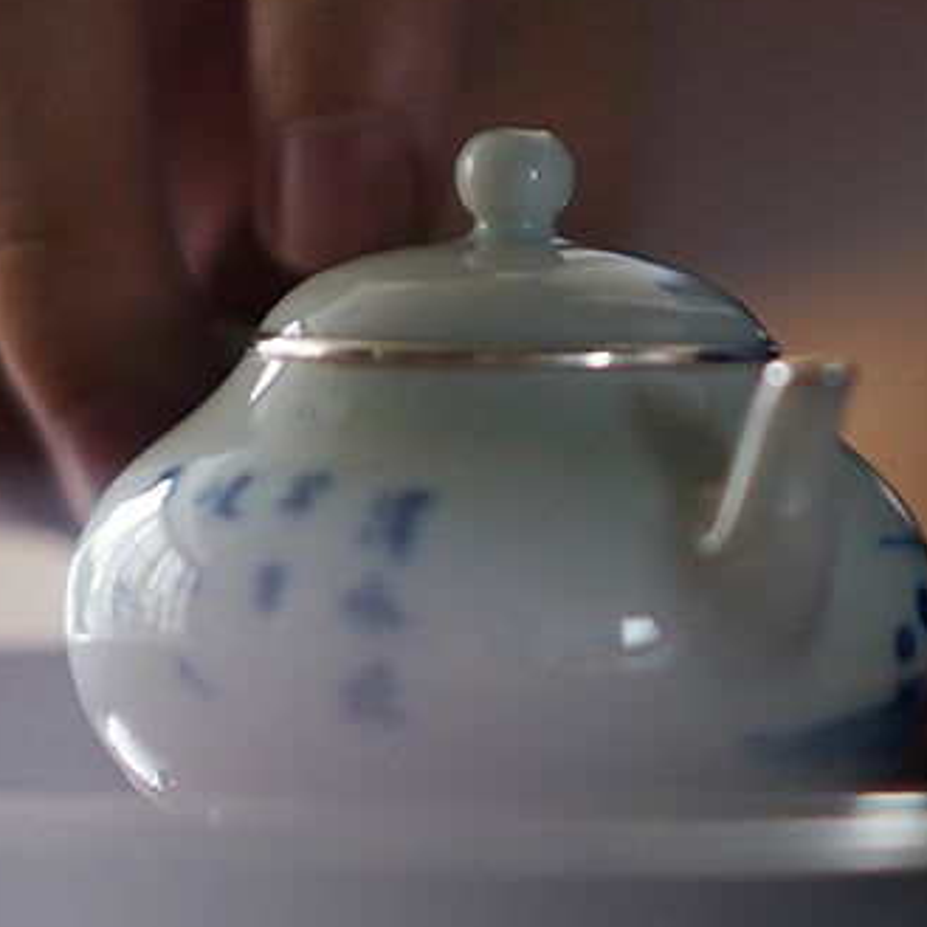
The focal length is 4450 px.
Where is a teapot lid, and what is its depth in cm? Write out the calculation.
Location: (511, 283)
Endpoints: (294, 291), (748, 308)
Apparent size = sqrt((748 - 294)**2 + (308 - 291)**2) = 454 px
Physical size ~ 4.0 cm
Depth = focal length * physical size / apparent size = 4450 * 4.0 / 454 = 39.2 cm
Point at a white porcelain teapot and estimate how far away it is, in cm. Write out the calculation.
Location: (505, 545)
Endpoints: (74, 564), (917, 525)
Apparent size = sqrt((917 - 74)**2 + (564 - 525)**2) = 844 px
Physical size ~ 7.2 cm
Depth = focal length * physical size / apparent size = 4450 * 7.2 / 844 = 38.0 cm
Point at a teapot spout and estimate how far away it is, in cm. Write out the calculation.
Location: (779, 508)
Endpoints: (756, 652), (804, 362)
Apparent size = sqrt((804 - 756)**2 + (652 - 362)**2) = 294 px
Physical size ~ 2.5 cm
Depth = focal length * physical size / apparent size = 4450 * 2.5 / 294 = 37.8 cm
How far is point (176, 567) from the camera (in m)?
0.387
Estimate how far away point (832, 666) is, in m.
0.379
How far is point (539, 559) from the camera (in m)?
0.373
